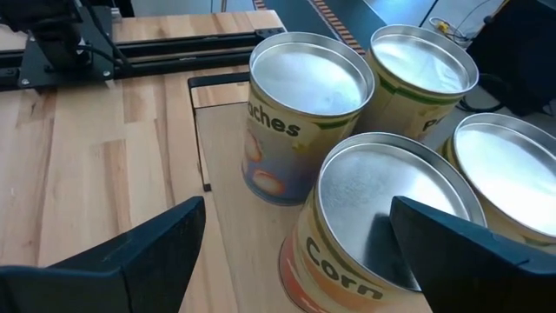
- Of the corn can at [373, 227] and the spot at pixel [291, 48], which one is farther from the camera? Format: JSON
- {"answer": "spot at pixel [291, 48]"}
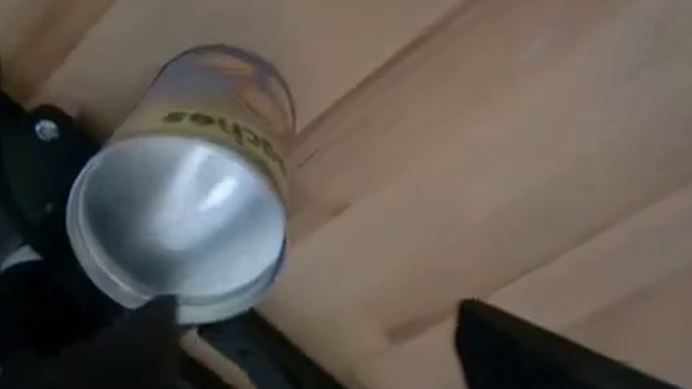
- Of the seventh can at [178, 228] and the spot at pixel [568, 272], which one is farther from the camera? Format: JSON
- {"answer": "spot at pixel [568, 272]"}
